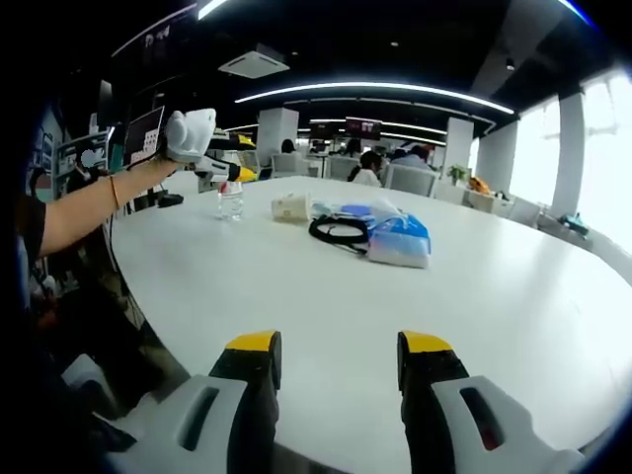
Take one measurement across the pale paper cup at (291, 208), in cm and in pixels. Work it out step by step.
True size ≈ 8.8 cm
Edge pixels: (272, 208), (310, 208)
Apparent size = 310 - 272 = 38 px
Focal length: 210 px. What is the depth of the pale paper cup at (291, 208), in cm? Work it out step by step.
Distance from the camera = focal length · true size / apparent size = 210 · 8.8 / 38 = 48.6 cm
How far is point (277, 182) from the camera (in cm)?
108.2
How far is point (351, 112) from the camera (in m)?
4.937
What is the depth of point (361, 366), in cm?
15.3
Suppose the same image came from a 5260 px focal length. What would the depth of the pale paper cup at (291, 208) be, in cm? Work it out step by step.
Distance from the camera = focal length · true size / apparent size = 5260 · 8.8 / 38 = 1218.1 cm
